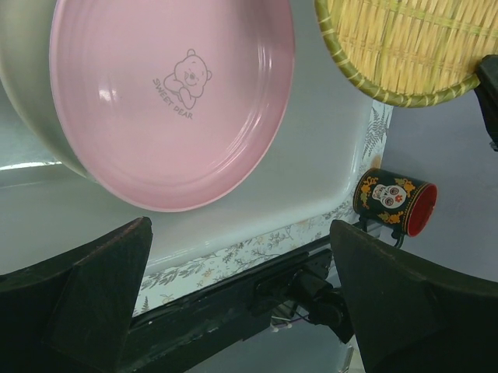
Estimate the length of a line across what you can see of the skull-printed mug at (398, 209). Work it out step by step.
True span ≈ 13.9 cm
Edge pixels: (354, 196), (428, 218)
Span in the image = √((428 − 354)² + (218 − 196)²) = 77 px
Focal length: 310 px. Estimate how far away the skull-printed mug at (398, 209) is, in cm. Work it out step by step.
Depth = focal length × true span / span in the image = 310 × 13.9 / 77 = 56.0 cm
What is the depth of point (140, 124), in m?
0.210
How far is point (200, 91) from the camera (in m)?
0.237
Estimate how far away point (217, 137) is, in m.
0.262
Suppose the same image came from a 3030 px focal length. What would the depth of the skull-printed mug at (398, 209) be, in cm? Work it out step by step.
Depth = focal length × true span / span in the image = 3030 × 13.9 / 77 = 547.0 cm
